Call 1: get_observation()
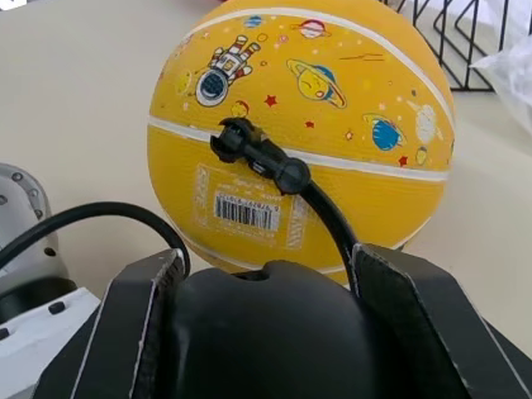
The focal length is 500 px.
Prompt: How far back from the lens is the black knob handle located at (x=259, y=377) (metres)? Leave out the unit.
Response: 0.066

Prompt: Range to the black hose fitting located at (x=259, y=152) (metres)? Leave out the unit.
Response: 0.205

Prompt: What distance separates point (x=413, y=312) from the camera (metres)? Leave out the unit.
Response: 0.072

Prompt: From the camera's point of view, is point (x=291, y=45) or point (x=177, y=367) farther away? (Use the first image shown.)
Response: point (x=291, y=45)

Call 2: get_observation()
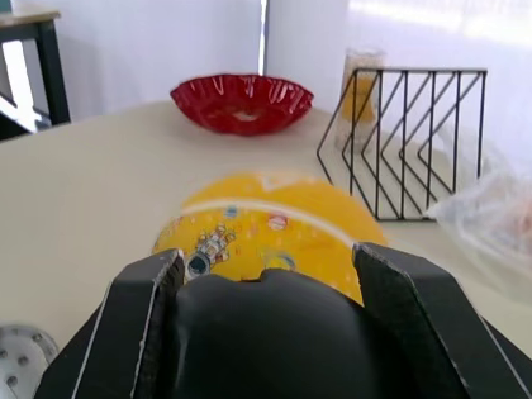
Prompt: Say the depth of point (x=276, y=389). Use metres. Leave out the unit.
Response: 0.063

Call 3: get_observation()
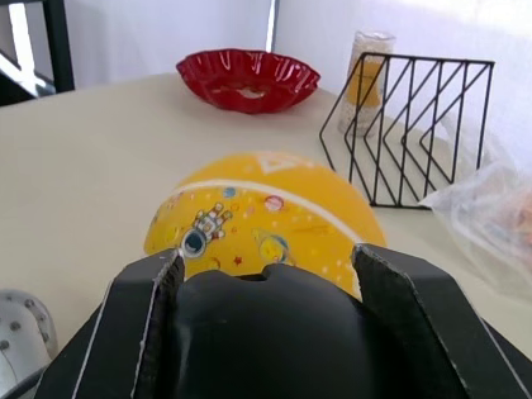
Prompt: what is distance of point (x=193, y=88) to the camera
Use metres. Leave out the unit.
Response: 0.811

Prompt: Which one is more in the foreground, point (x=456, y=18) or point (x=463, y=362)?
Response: point (x=463, y=362)

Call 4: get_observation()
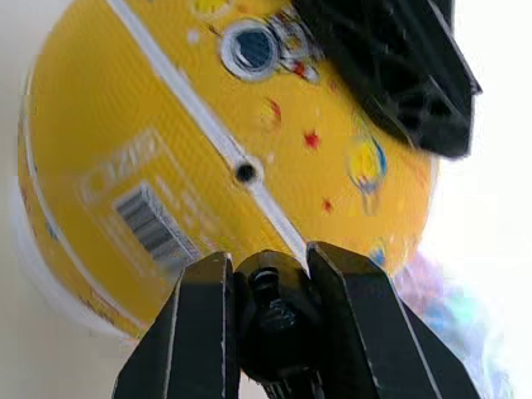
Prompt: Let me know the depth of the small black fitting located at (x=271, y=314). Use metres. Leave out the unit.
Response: 0.080

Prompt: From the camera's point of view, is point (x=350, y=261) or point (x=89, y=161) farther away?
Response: point (x=89, y=161)

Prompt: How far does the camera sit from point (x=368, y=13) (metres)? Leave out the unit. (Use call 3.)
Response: 0.901

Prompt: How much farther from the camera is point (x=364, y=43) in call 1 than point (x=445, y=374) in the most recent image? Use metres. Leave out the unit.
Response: 0.168

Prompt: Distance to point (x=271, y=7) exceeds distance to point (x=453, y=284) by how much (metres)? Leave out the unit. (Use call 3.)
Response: 0.984

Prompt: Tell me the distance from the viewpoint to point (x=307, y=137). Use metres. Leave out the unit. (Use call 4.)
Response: 0.130

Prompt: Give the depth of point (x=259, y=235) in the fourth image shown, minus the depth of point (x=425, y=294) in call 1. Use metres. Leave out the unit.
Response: 0.055

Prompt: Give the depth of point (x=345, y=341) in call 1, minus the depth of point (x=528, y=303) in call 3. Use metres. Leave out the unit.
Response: -0.400

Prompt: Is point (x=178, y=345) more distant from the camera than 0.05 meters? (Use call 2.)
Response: Yes

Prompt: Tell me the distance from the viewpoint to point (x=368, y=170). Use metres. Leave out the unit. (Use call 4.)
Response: 0.136

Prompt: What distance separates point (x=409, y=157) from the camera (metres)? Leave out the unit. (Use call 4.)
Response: 0.143

